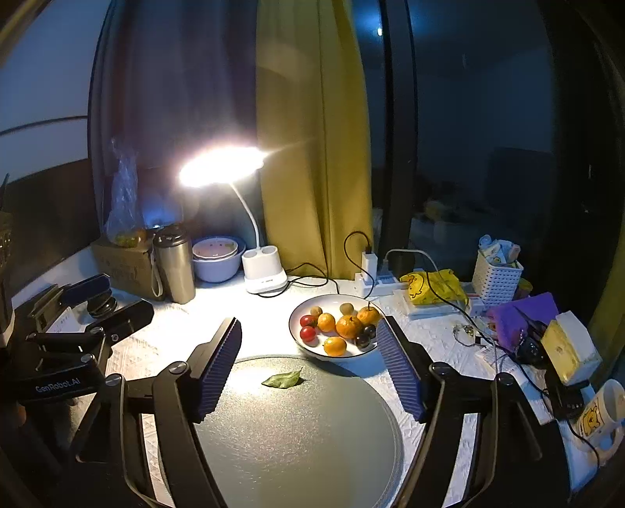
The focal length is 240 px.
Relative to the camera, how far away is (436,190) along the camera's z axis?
537 mm

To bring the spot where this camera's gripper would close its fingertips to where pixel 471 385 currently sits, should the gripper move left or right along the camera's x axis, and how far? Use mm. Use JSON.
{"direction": "right", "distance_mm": 57}

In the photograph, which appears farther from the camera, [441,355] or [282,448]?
[441,355]

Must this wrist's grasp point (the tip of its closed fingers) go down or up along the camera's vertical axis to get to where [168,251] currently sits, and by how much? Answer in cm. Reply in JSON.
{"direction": "up", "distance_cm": 4.5}

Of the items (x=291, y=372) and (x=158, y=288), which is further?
(x=158, y=288)

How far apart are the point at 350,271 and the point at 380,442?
420mm

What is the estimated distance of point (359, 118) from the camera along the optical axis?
39.5 cm

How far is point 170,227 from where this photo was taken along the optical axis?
0.462 metres

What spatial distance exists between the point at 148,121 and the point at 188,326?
56.5cm

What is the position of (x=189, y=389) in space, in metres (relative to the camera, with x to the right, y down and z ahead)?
(-0.043, 0.047, 0.068)

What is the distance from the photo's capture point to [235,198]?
0.565 meters

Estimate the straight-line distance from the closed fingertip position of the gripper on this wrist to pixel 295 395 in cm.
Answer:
23.7

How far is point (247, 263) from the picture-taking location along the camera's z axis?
56.6cm

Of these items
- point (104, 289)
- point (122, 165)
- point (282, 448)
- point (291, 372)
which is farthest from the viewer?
point (122, 165)

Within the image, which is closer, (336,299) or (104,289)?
(104,289)

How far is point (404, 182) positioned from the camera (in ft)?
1.748

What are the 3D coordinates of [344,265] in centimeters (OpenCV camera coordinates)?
(8.6, 2.3, 59.5)

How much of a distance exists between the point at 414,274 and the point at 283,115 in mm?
430

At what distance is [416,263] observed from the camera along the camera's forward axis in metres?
0.514

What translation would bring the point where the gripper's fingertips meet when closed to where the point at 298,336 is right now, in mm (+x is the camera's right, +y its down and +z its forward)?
(-20, 103, 274)

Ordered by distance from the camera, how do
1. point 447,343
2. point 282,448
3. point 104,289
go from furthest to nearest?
point 447,343 > point 282,448 > point 104,289

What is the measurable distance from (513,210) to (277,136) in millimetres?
689

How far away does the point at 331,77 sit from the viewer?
38.1cm

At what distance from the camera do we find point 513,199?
0.511m

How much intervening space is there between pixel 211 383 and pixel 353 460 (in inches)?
9.73

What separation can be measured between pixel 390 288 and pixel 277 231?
30.2 cm

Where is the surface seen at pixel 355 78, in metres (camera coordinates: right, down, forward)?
(0.085, -0.330, 0.353)
